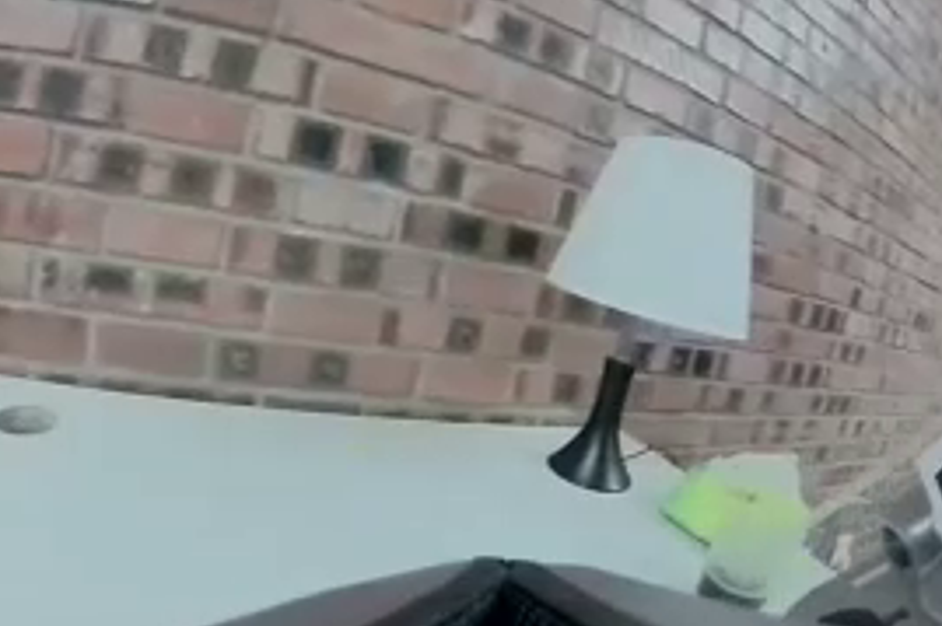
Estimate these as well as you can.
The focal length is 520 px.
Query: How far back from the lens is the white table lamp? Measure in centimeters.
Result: around 45.9 centimeters
